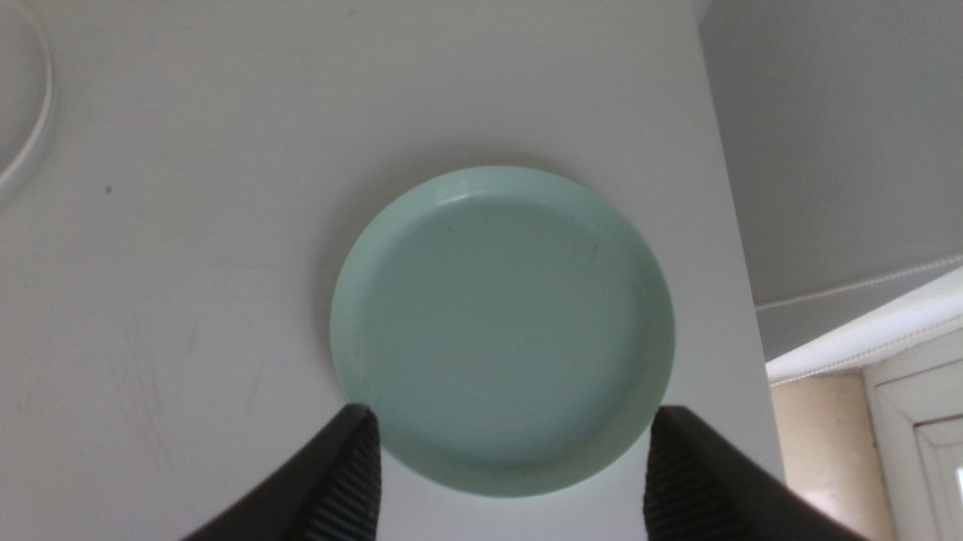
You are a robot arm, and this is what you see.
Let me know the depth of the pale mint green bowl at 503,331. Roughly is fine. Write numbers in words.
Three hundred seventy-five millimetres
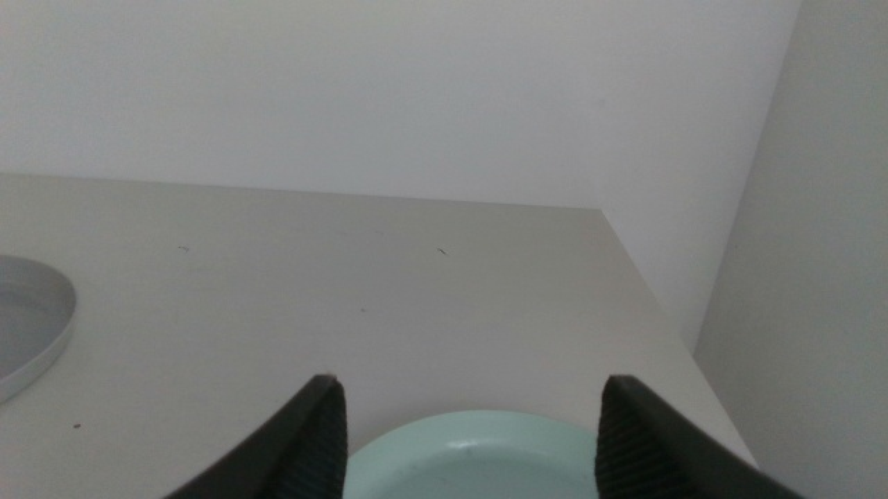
Let me know the depth of the pale mint green bowl at 473,455. Roughly is fine. Write numbers in words.
Three hundred twenty-nine millimetres
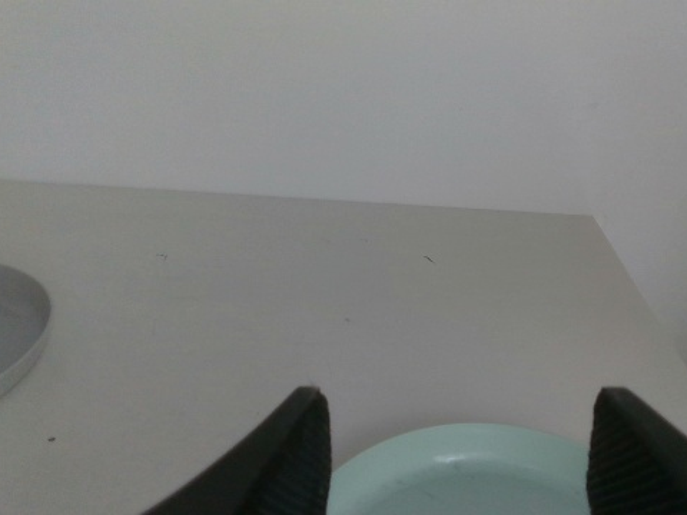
Let me know the depth of the pale mint green bowl at 461,469. Roughly is fine. Write numbers in words.
Three hundred twenty-nine millimetres
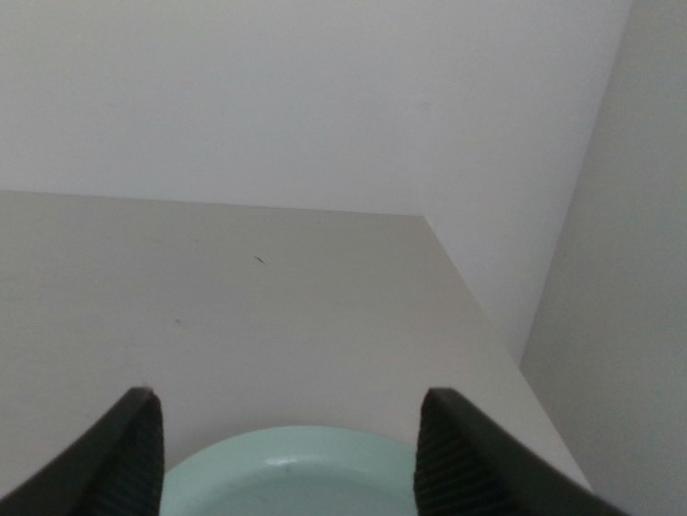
Let me know the depth of the pale mint green bowl at 286,470. Roughly is fine. Write numbers in words.
Three hundred twenty-seven millimetres
